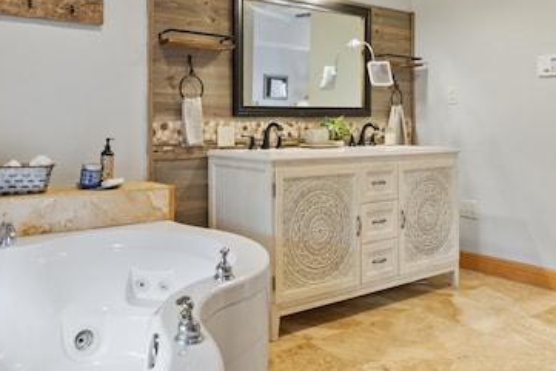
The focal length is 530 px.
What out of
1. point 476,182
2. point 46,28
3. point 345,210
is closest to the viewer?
point 46,28

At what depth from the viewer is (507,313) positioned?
117 inches

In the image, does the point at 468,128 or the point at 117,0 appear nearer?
the point at 117,0

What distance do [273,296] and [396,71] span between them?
219 centimetres

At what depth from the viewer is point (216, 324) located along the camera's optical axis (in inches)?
55.0

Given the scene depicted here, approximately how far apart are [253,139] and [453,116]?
156 centimetres

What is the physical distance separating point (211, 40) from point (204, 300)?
1.83 meters

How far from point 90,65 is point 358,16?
1921mm

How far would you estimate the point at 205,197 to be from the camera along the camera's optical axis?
9.53 ft

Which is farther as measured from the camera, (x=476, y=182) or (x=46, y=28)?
(x=476, y=182)

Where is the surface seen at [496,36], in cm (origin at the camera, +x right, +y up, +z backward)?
(137, 95, -361)

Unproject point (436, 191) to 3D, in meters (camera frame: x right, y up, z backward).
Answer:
(0.90, -0.04, -3.24)

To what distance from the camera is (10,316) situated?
1742mm

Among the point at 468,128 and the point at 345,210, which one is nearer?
the point at 345,210

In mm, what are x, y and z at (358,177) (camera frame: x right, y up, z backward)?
(397, 40, -2796)

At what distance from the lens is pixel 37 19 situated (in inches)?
90.3

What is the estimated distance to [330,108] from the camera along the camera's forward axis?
11.4ft

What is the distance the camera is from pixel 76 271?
1.94 metres

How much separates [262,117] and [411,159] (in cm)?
87

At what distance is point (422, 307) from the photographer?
9.98 ft

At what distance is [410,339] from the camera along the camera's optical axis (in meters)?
2.56

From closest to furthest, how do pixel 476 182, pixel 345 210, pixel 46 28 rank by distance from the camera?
pixel 46 28 < pixel 345 210 < pixel 476 182

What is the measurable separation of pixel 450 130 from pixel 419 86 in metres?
0.41
